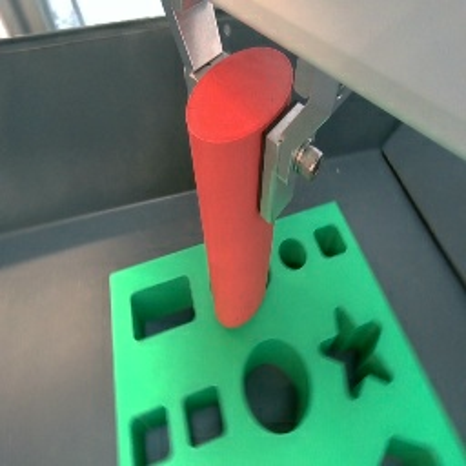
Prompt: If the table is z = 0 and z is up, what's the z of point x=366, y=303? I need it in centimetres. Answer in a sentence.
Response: Its height is 4.9 cm.

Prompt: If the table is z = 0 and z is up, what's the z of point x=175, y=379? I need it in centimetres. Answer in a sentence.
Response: Its height is 4.9 cm.

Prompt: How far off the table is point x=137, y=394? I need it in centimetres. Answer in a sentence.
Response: It's 4.9 cm up.

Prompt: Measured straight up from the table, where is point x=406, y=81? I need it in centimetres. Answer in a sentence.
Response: It's 23.4 cm up.

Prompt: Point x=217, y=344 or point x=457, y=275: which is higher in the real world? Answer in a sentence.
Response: It's point x=217, y=344.

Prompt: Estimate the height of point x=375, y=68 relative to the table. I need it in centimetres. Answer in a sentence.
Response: It's 23.3 cm up.

